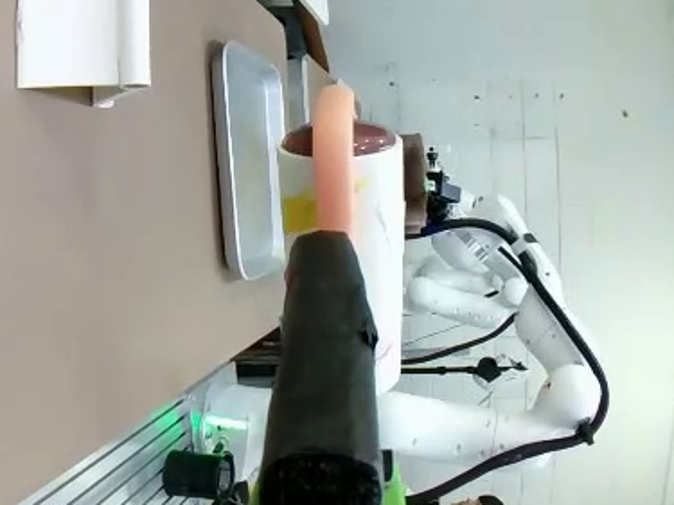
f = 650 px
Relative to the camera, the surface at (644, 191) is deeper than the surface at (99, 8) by 3.09 m.
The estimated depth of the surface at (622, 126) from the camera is 3.59 m.
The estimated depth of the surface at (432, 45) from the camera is 3.75 m.
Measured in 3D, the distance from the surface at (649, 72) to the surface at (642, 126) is 0.33 m.
